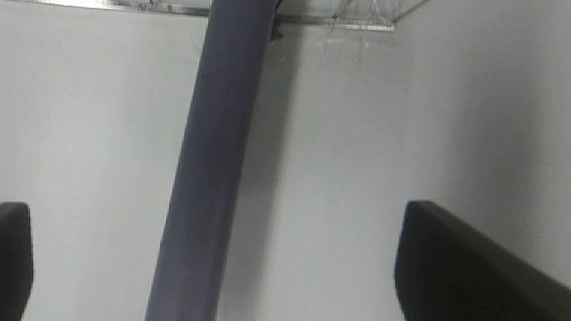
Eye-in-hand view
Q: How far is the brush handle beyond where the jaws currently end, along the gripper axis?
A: 12.0 centimetres
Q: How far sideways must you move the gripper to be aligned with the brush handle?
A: 0.7 centimetres right
